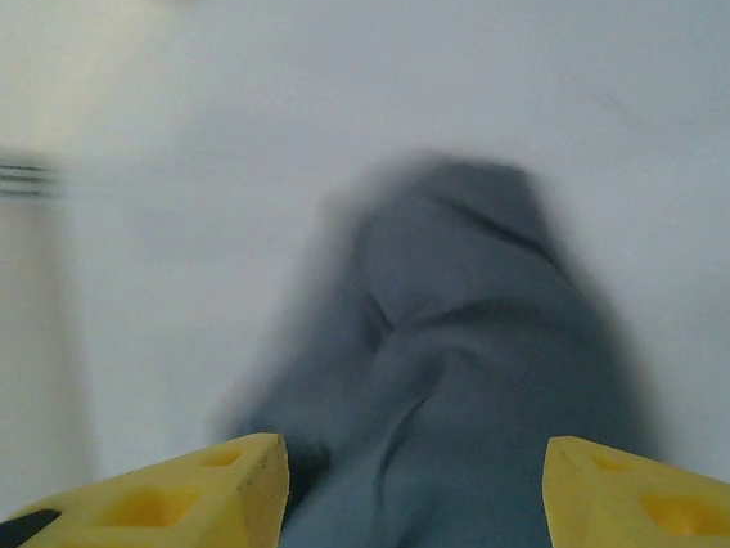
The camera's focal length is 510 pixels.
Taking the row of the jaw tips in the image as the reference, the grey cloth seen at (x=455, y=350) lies above it.
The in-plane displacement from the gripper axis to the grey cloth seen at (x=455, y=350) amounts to 1.9 centimeters to the right and 6.2 centimeters down.
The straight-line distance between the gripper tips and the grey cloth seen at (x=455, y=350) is 14.1 centimeters.
